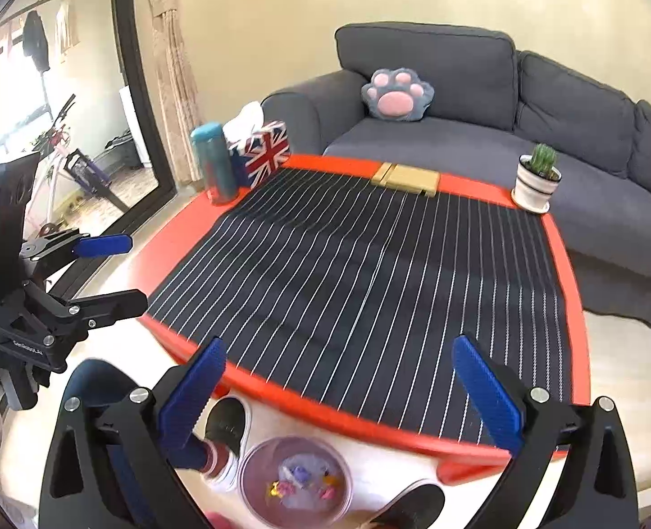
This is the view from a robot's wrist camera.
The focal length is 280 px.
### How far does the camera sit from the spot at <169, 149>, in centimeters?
Approx. 132.9 cm.

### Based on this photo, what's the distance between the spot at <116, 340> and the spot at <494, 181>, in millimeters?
Approx. 1448 mm.

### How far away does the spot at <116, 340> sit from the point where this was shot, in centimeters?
Approx. 88.5 cm.

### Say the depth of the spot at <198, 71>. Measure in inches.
Approx. 43.5 in.

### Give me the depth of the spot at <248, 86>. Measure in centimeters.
Approx. 116.4 cm.

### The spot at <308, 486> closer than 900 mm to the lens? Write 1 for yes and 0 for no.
1

